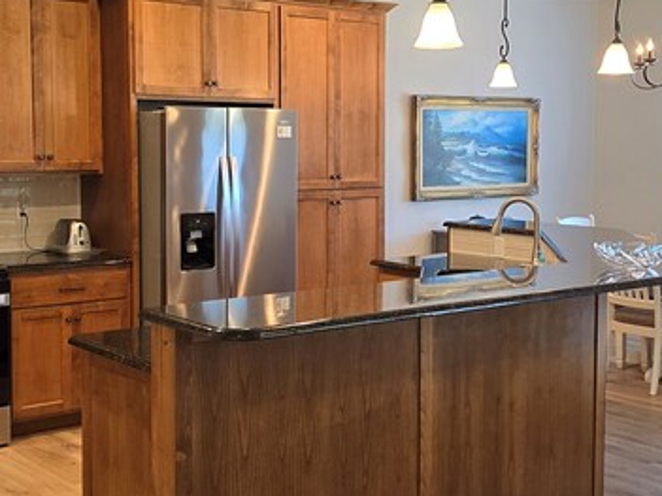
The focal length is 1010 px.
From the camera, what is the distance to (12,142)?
5.19m

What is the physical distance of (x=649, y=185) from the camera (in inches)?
325

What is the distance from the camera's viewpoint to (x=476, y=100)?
769 centimetres

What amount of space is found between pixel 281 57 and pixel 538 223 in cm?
256

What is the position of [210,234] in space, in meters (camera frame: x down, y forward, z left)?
(-0.07, 5.42, 0.65)

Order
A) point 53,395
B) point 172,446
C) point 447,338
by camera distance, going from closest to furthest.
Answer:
point 172,446, point 447,338, point 53,395

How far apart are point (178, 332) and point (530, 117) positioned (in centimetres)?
596

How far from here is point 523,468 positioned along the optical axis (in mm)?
3593

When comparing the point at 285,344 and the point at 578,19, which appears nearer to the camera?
the point at 285,344

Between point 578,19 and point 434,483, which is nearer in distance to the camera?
point 434,483

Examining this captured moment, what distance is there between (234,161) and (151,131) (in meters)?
0.49

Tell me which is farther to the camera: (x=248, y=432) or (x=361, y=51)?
(x=361, y=51)

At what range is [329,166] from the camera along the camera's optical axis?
622cm

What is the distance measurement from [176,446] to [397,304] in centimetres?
72

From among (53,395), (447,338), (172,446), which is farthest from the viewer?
(53,395)

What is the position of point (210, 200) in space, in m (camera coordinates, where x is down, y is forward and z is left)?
(-0.25, 5.36, 0.64)

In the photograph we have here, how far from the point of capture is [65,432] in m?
5.28

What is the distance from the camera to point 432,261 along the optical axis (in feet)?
14.8

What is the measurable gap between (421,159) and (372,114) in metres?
1.01

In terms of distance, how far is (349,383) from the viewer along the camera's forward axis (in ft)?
10.0

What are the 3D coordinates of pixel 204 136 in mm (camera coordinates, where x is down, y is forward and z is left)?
(-583, 5283, 662)

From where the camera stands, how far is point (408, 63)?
7.27m

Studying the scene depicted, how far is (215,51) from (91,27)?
0.69 metres
